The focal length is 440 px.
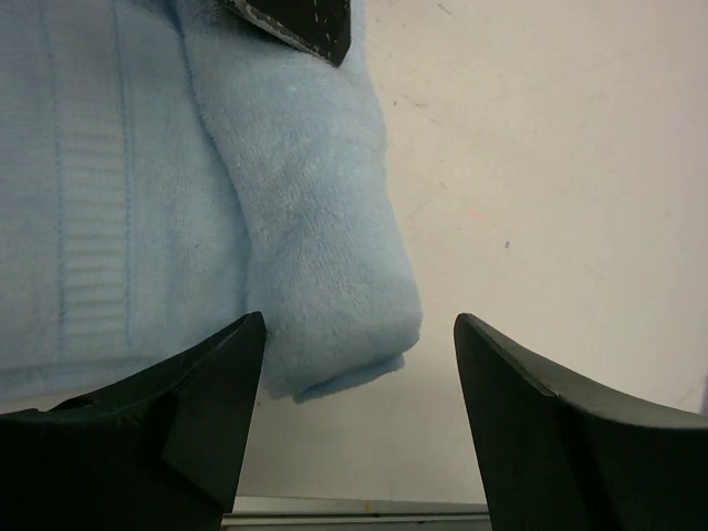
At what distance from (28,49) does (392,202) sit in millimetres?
160

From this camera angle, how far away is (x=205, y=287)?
7.41 inches

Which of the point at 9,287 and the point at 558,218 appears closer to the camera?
the point at 9,287

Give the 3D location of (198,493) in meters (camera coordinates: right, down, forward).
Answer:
(-0.035, 0.047, 0.092)

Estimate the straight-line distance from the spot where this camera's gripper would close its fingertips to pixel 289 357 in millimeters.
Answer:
27

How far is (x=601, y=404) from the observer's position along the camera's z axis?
7.6cm

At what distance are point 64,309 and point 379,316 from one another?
11.5 cm

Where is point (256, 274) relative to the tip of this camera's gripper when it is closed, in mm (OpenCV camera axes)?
(-38, -17, 11)

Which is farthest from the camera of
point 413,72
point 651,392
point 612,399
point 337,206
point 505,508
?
point 651,392

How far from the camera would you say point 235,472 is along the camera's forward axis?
0.117 meters

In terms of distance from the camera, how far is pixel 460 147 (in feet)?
0.835

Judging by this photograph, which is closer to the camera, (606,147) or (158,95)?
(158,95)

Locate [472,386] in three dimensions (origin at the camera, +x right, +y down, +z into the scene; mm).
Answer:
(33, 34, 129)

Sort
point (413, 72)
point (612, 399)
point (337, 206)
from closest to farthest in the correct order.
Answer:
1. point (612, 399)
2. point (337, 206)
3. point (413, 72)

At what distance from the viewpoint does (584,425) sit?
64 mm

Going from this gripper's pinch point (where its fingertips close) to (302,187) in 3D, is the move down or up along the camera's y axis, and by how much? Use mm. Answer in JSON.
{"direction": "up", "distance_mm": 47}

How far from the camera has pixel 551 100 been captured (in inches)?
11.43

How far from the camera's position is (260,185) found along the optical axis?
0.510ft

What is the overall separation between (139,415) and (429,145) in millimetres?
212

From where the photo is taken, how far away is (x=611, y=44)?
0.318 metres

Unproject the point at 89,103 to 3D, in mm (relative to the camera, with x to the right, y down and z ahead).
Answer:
(-97, -60, 152)

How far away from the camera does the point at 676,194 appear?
1.226ft

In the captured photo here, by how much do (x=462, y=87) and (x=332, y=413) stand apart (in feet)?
0.646

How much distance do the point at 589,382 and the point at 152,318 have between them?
159mm

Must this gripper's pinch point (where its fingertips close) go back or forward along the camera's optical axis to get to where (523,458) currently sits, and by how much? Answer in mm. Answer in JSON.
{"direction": "back", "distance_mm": 61}

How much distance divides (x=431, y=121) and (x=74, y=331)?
0.199 metres

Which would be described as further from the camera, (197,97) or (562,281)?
(562,281)
